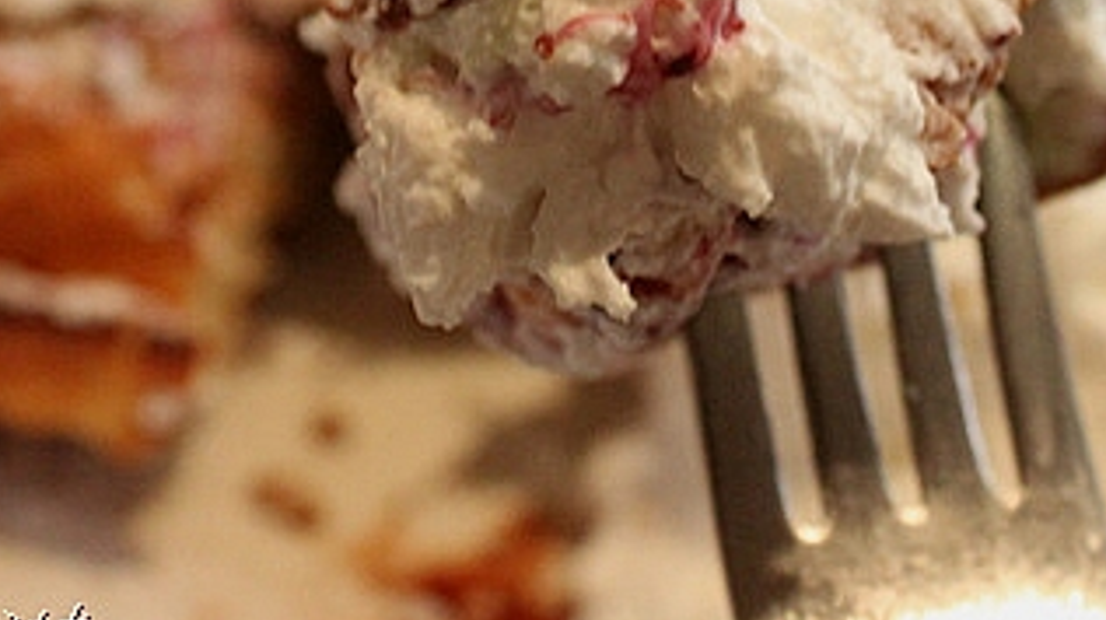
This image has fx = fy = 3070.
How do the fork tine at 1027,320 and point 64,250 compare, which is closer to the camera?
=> fork tine at 1027,320
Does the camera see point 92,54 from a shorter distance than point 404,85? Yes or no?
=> No
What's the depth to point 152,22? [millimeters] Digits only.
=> 263
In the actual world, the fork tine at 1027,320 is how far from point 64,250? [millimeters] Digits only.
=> 91
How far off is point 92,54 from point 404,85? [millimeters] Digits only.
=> 100
